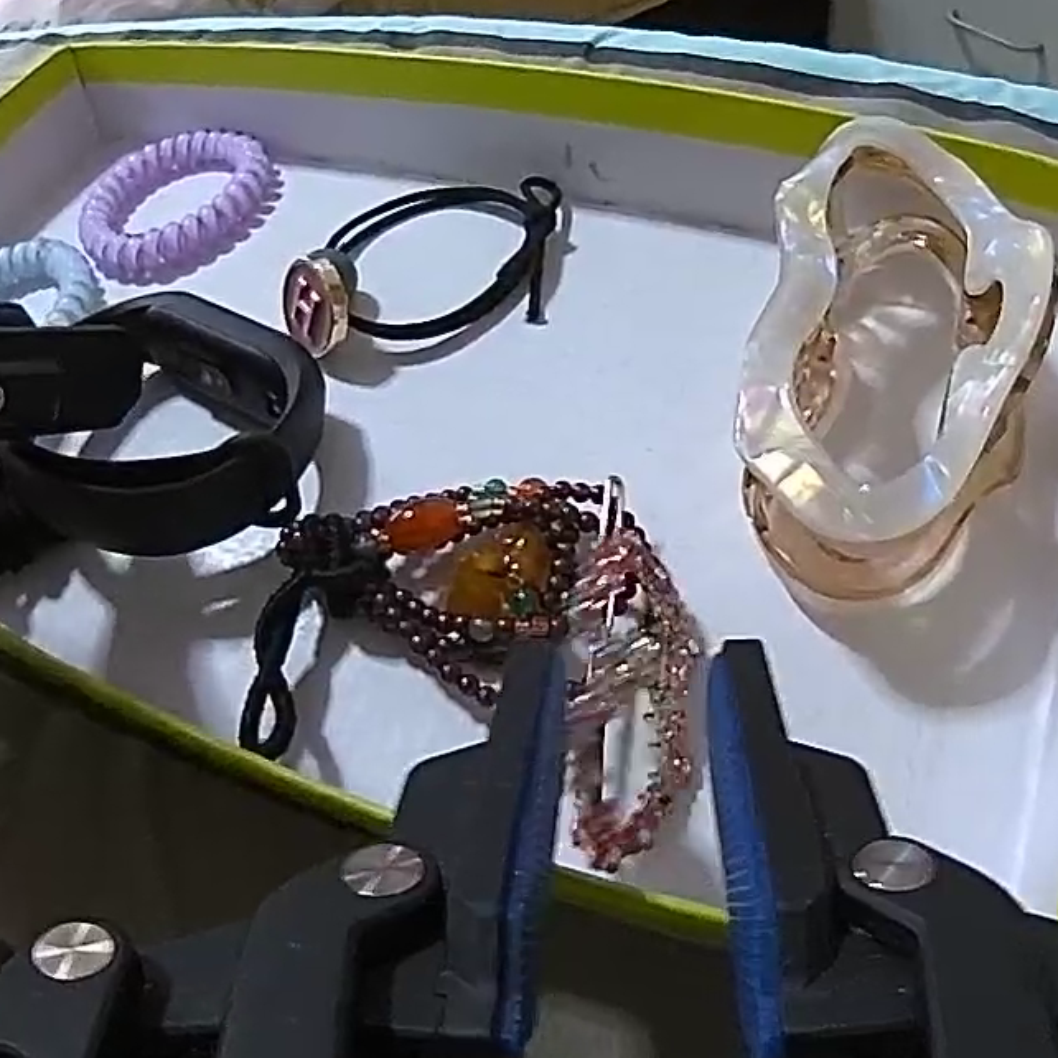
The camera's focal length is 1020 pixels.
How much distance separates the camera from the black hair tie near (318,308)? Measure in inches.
around 7.5 inches
